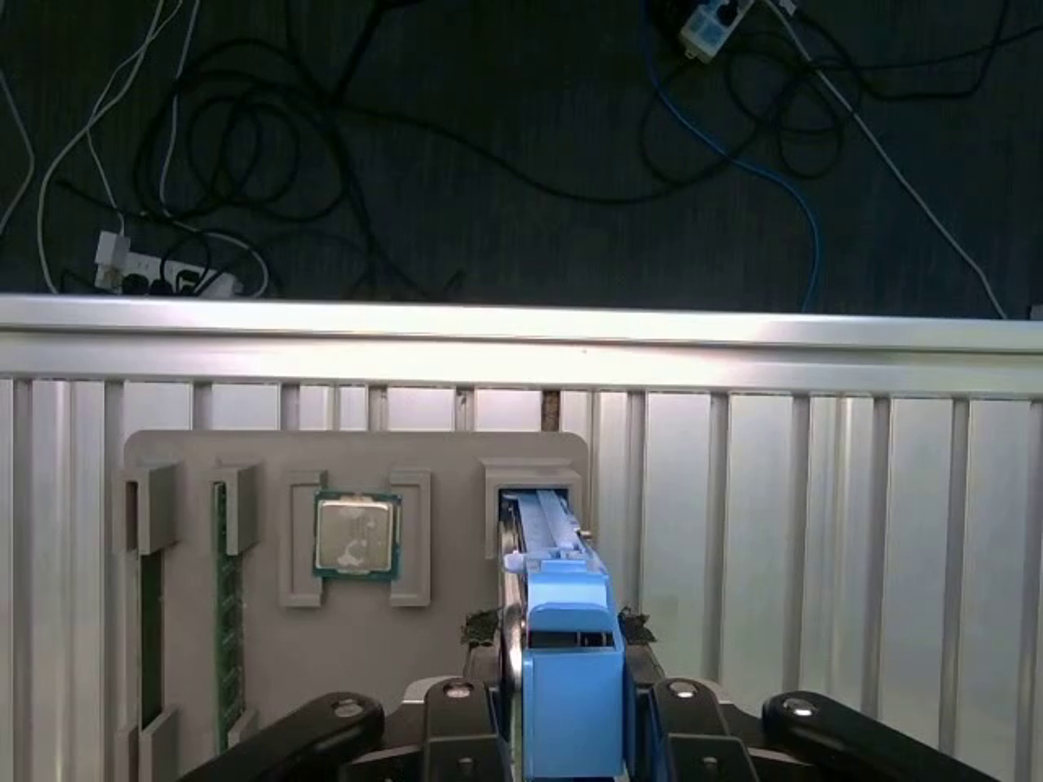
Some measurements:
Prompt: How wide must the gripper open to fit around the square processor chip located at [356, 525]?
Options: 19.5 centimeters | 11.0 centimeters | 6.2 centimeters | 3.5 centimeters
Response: 3.5 centimeters

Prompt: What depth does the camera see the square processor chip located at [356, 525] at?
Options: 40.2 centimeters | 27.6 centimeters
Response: 27.6 centimeters

